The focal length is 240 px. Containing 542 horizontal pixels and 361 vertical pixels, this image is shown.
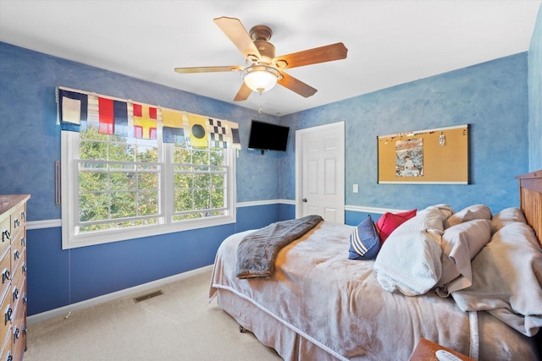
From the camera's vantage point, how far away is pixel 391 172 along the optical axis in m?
3.09

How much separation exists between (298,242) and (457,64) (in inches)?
96.1

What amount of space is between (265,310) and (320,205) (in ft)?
7.74

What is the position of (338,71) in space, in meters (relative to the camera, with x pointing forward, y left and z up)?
(2.62, -0.73, 1.19)

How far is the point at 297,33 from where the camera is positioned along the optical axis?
1931mm

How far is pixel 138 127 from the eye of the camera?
2713 millimetres

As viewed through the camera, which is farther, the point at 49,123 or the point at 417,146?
the point at 417,146

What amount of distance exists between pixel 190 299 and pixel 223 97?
263cm

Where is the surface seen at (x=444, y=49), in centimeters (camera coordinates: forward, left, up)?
(219, -157, 119)

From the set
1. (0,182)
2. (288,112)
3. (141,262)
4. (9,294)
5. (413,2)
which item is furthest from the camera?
(288,112)

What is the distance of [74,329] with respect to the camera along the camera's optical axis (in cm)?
209

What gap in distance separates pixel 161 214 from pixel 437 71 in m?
3.61

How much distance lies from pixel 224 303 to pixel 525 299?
2047 millimetres

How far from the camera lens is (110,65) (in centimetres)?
248

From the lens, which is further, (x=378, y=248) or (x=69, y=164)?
(x=69, y=164)

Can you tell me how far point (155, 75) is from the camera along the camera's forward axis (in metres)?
2.74

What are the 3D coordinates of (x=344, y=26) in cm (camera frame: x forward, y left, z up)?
(186, -57, 120)

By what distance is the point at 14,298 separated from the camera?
1.33m

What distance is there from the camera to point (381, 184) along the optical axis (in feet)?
10.5

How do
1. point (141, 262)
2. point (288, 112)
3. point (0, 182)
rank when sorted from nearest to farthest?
point (0, 182), point (141, 262), point (288, 112)

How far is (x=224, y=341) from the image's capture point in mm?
1941

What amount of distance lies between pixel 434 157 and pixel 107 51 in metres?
3.54

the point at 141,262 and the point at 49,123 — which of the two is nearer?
the point at 49,123
